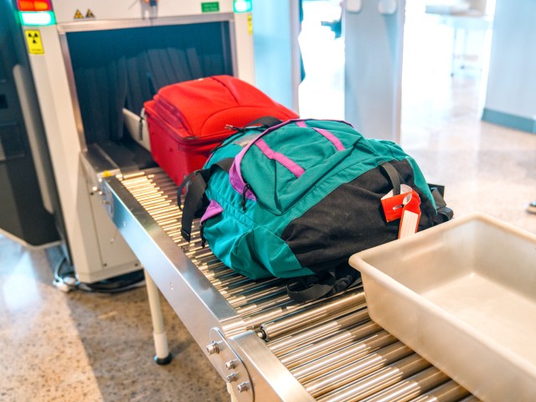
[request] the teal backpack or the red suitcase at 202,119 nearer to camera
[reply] the teal backpack
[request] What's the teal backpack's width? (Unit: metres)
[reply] 0.35 m
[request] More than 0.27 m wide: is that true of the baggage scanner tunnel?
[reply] yes
